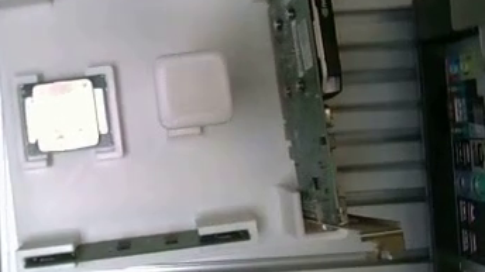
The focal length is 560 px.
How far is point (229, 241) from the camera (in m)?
0.327
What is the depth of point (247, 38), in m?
0.357
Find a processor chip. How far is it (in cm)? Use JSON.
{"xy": [62, 113], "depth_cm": 34.3}
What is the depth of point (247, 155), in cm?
35.3
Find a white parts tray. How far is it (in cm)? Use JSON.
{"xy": [138, 192], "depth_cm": 35.3}
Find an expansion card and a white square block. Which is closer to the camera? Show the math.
Expansion card: at (305, 93), depth ≈ 30.2 cm
White square block: at (192, 90), depth ≈ 21.3 cm
Depths: 21.3 < 30.2
Closer to the camera: white square block
